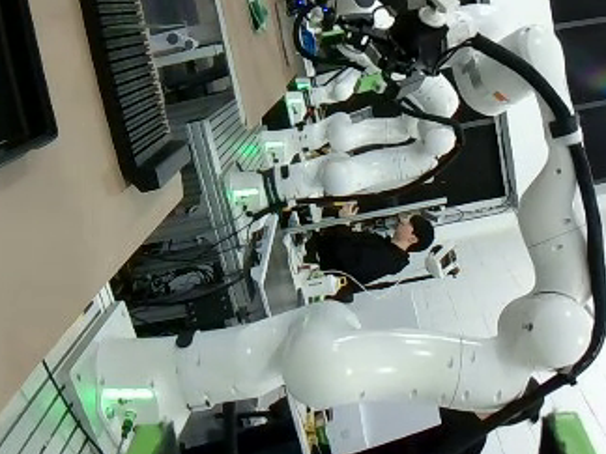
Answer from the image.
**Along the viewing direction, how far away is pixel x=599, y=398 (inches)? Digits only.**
132.0

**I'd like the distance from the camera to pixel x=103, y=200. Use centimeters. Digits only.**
80.8

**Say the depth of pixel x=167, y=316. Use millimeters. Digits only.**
2236

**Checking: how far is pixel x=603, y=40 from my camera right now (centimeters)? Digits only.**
490.9

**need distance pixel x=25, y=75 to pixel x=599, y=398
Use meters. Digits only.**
3.491

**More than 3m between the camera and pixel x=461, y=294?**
Yes

